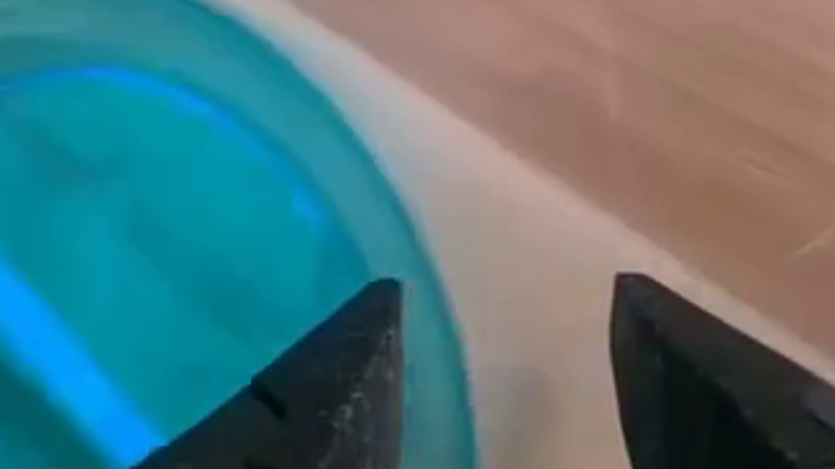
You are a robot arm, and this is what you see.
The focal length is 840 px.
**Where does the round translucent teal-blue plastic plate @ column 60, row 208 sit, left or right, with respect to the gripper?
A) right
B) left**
B

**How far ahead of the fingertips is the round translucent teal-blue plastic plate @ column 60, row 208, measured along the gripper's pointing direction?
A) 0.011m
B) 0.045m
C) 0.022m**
B

